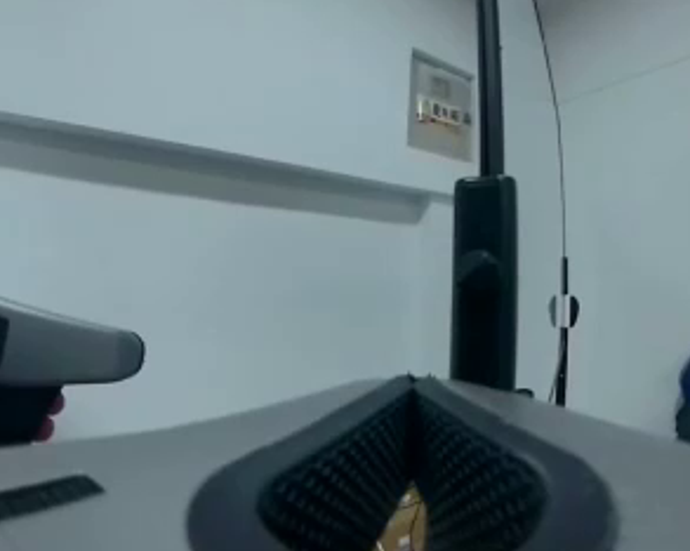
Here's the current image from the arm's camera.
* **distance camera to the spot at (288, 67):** 1307 millimeters
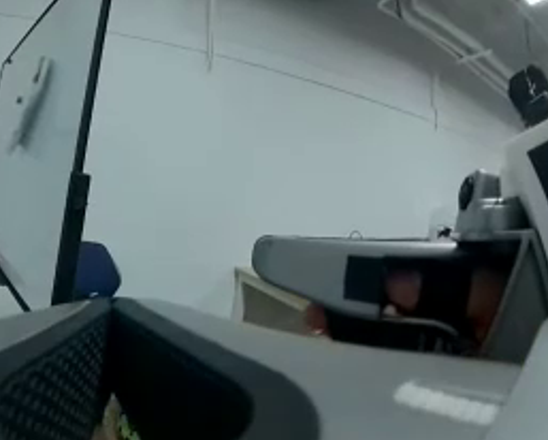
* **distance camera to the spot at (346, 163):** 2757 millimeters
